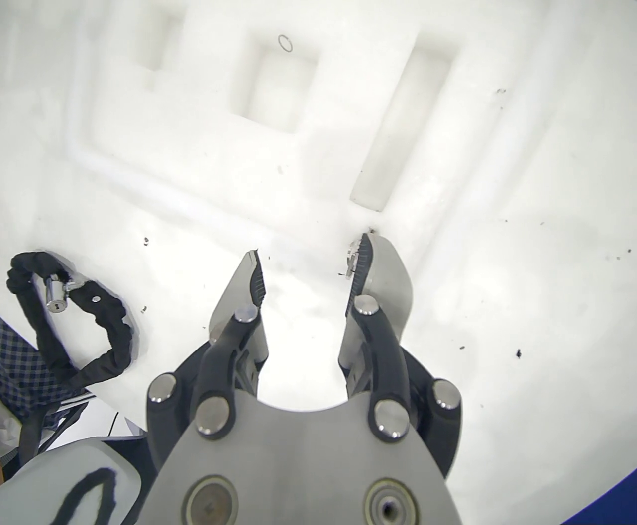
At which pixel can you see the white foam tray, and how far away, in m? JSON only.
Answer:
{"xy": [199, 164], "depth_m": 0.187}

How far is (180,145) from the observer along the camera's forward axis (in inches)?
7.37

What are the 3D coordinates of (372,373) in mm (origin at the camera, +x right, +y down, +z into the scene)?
(18, 36, 69)

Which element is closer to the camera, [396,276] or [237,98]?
[396,276]

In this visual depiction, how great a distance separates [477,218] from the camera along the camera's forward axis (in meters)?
0.16

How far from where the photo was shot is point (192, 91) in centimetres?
17.3

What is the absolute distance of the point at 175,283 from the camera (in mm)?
244

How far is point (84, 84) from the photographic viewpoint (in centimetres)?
19.4

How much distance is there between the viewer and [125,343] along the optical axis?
263 millimetres

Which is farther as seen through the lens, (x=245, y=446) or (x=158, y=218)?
(x=158, y=218)

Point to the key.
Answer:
(352,255)

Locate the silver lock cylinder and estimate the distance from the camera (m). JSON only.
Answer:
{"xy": [54, 298], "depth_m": 0.237}

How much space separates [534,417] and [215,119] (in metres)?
0.36

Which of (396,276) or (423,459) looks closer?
(423,459)

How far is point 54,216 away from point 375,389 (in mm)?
387

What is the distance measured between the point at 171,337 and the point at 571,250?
37.3 centimetres

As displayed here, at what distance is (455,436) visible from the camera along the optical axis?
0.205 ft

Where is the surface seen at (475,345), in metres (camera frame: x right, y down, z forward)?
(0.133, 0.078, 0.187)

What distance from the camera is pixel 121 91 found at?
0.19 metres

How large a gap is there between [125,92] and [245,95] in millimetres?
112
